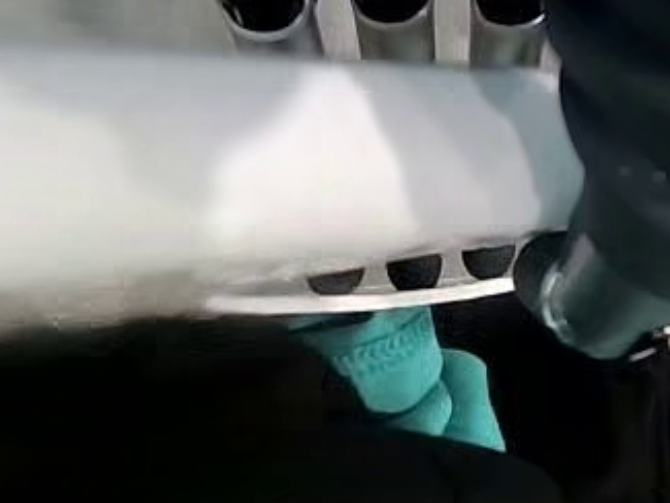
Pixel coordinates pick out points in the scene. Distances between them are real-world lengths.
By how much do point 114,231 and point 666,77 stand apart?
0.063 meters

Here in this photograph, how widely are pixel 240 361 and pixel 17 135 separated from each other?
5.5cm

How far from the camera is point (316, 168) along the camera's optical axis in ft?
0.269

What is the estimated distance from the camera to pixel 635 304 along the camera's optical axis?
0.089m

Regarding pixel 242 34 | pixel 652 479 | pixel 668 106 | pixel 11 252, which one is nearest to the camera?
pixel 668 106

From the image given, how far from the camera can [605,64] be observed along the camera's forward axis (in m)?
0.059

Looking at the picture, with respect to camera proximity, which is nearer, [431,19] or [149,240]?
[149,240]

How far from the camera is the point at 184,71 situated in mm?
83

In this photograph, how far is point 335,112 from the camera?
82 millimetres

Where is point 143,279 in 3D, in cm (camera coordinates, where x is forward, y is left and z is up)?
(9.1, 2.4, -0.4)

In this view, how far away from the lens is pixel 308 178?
8.2cm

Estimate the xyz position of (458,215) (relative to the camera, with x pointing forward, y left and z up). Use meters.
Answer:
(0.093, -0.018, 0.005)

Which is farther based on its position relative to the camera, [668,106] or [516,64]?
[516,64]

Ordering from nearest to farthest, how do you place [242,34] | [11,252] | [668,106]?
1. [668,106]
2. [11,252]
3. [242,34]

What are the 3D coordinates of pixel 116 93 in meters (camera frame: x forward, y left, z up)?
(0.079, 0.024, 0.018)

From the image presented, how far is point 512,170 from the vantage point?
92 millimetres

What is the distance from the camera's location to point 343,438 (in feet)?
0.365

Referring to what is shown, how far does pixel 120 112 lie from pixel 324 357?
67mm

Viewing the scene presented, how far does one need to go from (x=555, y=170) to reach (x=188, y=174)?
52mm

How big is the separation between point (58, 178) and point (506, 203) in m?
0.058

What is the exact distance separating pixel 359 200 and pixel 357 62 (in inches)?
0.76

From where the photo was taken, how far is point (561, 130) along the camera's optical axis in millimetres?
92

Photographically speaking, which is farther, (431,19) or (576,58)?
(431,19)
